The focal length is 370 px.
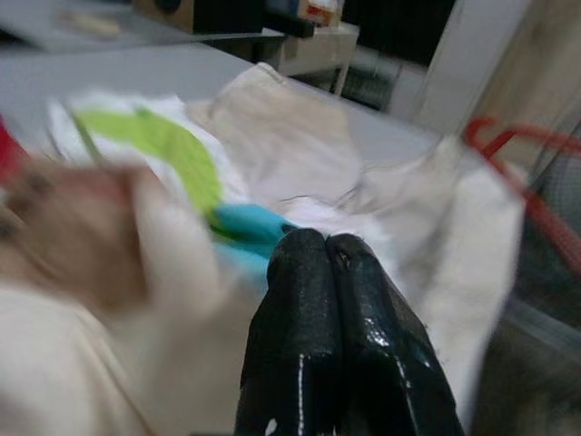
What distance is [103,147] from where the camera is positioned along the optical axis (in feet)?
1.028

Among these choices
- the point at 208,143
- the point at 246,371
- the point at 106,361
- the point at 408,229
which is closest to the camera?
the point at 246,371

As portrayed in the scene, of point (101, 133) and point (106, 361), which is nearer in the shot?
point (106, 361)

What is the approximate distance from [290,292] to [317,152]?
0.390 metres

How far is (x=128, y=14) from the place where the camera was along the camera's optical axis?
2.885 ft

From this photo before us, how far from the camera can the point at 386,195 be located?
1.239 feet

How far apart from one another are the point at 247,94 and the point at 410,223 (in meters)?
0.320

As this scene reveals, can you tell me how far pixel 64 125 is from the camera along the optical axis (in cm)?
34.9

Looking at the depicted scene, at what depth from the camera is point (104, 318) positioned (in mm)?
145

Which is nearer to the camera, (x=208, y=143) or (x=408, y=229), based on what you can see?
(x=408, y=229)

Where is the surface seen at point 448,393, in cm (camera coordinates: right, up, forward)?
(2.6, -2.9, 6.1)

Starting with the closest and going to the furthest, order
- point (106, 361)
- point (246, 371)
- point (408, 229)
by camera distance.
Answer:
point (246, 371) < point (106, 361) < point (408, 229)

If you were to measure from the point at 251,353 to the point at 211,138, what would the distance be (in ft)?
1.214

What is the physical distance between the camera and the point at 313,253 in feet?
0.255

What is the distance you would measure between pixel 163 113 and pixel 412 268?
0.314m

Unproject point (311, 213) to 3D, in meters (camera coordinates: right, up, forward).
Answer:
(0.016, 0.004, 0.292)

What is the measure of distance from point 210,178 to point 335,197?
5.11 inches

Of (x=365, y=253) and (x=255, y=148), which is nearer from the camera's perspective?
(x=365, y=253)

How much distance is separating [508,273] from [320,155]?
9.18 inches

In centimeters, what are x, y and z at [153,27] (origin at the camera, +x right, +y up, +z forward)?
(-31.2, 43.3, 83.2)

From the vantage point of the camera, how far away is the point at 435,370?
0.203 feet

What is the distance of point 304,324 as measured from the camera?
61mm

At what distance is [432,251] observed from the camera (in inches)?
13.88
